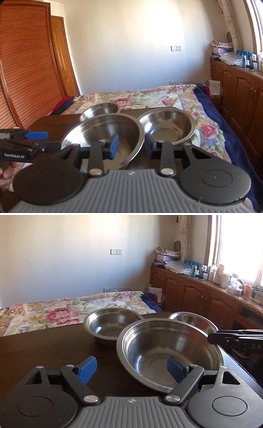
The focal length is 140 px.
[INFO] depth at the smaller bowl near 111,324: 33.4 cm
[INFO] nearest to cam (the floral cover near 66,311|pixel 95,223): the floral cover near 66,311
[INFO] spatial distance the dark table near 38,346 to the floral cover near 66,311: 81.5 cm
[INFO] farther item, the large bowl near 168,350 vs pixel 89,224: pixel 89,224
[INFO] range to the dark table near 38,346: 25.7 cm
